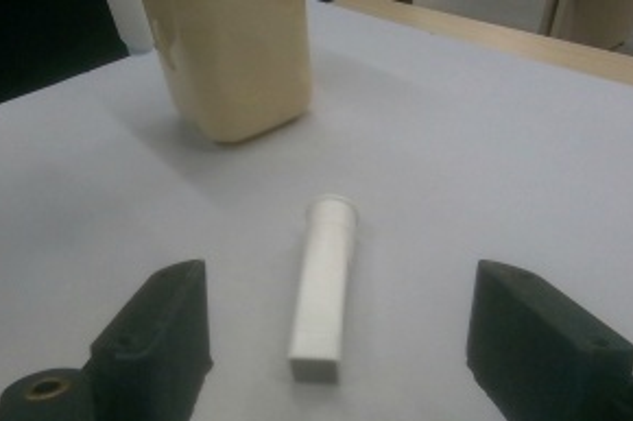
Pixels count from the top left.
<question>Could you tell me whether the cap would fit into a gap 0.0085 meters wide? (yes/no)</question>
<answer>No.</answer>
